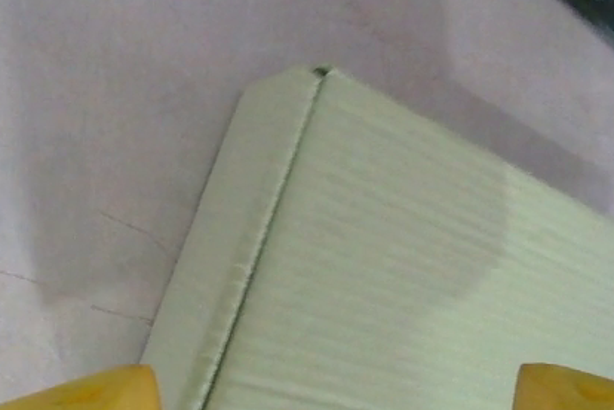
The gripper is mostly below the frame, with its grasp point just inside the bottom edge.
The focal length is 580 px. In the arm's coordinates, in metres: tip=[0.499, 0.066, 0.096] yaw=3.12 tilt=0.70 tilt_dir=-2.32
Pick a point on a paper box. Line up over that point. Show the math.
Paper box: pixel (429, 323)
Spot straight below the gripper: (262, 354)
Offset right in the image: about 0.043 m
Offset up in the image: about 0.002 m
Image right, in the arm's axes = (cos(yaw), sin(yaw)) = (cos(3.12), sin(3.12)) = (-1.000, 0.022)
Image up, in the arm's axes = (-sin(yaw), cos(yaw)) = (-0.022, -1.000)
Move = offset right * image right + offset up * image up = 0.043 * (-1.000, 0.022) + 0.002 * (-0.022, -1.000) = (-0.043, -0.001) m
Target = tip + move = (0.499, 0.066) + (-0.043, -0.001) = (0.456, 0.065) m
Length of the move = sqrt((-0.043)^2 + (-0.001)^2) = 0.043 m
Lined up to begin with (within 0.02 m)? 0.043 >= 0.02, so no
